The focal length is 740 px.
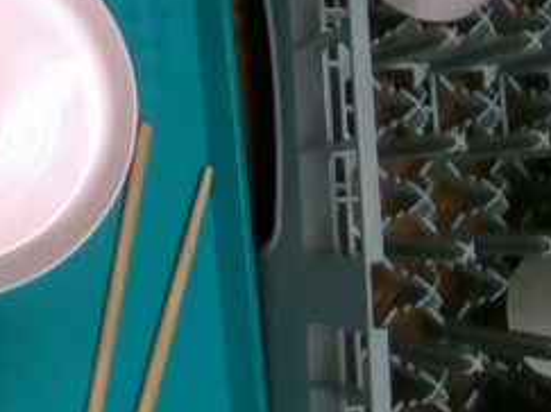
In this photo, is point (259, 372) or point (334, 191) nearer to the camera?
point (334, 191)

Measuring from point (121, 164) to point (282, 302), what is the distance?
0.112 metres

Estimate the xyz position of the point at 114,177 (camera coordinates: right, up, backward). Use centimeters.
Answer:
(-8.2, 1.4, -37.1)

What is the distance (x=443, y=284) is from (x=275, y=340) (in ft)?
0.416

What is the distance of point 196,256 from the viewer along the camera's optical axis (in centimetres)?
40.7

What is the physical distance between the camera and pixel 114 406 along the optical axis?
0.384 metres

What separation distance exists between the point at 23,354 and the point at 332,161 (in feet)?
0.594

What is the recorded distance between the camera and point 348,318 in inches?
13.87

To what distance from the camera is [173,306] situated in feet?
1.299

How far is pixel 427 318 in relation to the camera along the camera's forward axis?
464mm

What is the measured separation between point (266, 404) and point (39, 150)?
0.181 metres

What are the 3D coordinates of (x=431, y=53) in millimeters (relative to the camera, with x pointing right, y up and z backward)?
(91, 92, -460)

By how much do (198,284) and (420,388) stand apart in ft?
0.465

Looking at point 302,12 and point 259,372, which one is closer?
point 302,12

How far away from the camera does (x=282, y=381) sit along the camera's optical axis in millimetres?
406

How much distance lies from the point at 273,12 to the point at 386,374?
188mm

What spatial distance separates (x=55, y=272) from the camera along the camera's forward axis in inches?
14.57

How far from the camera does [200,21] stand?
16.06 inches

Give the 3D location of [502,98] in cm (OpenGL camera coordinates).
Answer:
(13.6, 6.8, -48.5)

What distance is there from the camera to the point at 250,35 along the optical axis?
41.9 cm

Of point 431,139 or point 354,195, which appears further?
point 431,139
